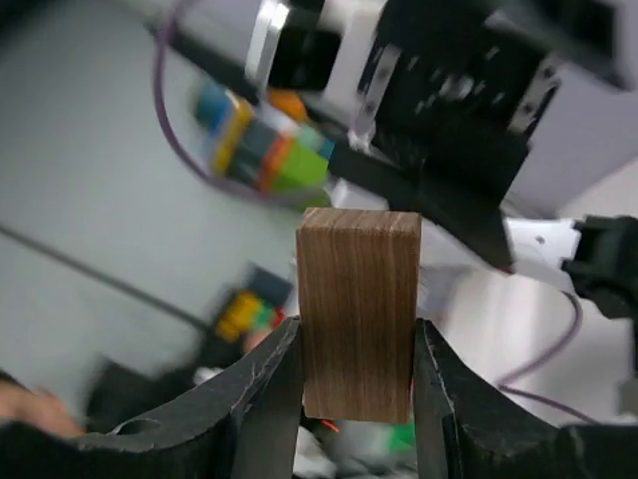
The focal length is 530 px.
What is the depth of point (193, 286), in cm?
274.7
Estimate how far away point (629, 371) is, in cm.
59.8
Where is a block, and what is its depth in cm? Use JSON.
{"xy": [357, 256], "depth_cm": 12.5}
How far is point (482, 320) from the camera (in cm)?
96.6
